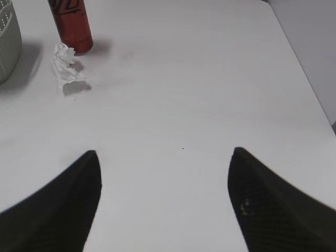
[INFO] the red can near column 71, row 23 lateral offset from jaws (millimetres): left by 151
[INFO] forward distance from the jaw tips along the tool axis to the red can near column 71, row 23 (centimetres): 35.8
